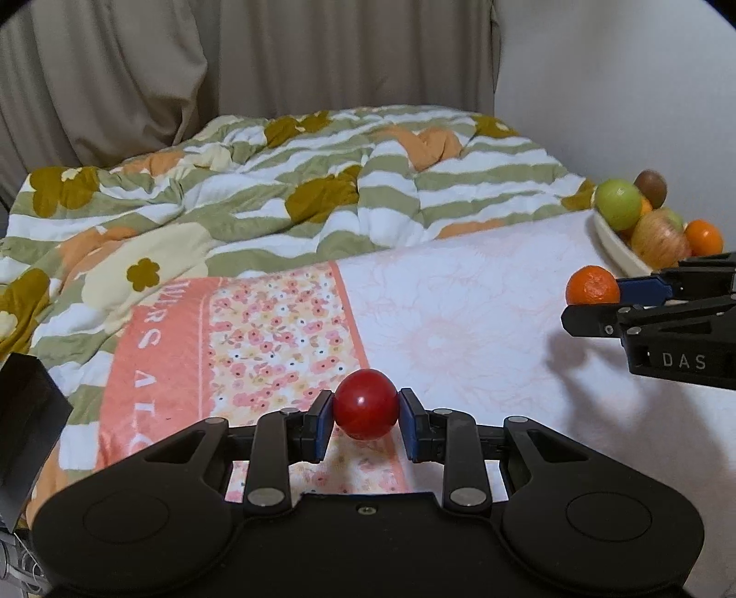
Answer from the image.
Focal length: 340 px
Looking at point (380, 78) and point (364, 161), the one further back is point (380, 78).
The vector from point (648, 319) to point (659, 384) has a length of 151 millimeters.
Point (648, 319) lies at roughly 113 millimeters from the camera.
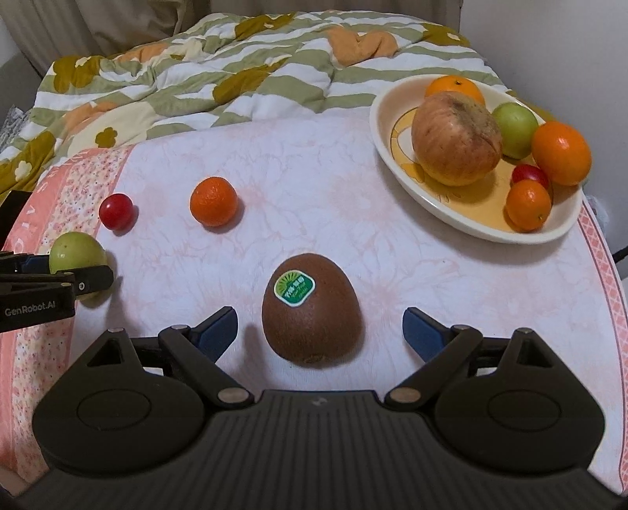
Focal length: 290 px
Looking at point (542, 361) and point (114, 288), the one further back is point (114, 288).
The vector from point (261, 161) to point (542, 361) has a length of 238 millimeters.
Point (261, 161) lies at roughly 243 millimeters from the camera.
